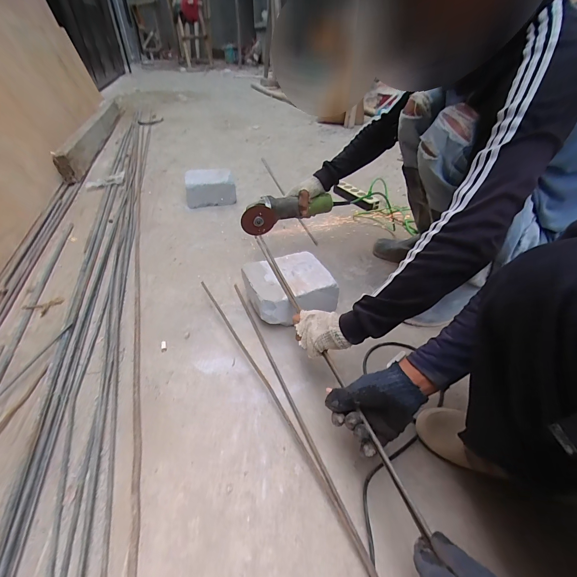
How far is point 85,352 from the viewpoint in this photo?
69.6cm

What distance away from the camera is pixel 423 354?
17.72 inches

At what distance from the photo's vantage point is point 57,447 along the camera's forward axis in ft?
1.73

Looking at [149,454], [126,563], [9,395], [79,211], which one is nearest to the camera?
[126,563]

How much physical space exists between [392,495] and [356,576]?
11.5 centimetres

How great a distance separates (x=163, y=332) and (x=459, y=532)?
0.67 metres

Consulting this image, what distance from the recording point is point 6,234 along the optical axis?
103.6 cm

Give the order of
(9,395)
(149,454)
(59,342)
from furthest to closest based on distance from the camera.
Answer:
1. (59,342)
2. (9,395)
3. (149,454)

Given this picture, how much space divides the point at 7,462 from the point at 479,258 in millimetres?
821

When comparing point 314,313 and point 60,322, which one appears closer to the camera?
point 314,313

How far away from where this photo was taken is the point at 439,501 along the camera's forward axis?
1.572 ft

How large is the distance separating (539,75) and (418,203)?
1.444 ft

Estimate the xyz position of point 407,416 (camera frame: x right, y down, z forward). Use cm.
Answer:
(17.4, 18.7, 45.1)

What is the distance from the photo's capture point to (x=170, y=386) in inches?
25.02

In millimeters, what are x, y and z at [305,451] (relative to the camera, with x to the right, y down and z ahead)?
(30, 281, 529)

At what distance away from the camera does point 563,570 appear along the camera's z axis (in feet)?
1.28

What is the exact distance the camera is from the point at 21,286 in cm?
88.0

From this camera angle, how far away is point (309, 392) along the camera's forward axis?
62.6 centimetres

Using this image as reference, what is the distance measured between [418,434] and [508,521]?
154mm

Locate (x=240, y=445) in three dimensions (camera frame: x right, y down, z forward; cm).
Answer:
(-8.4, 27.6, 53.9)

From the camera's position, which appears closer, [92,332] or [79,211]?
[92,332]

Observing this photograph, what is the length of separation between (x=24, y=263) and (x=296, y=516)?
1081 mm

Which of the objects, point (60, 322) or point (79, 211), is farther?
point (79, 211)
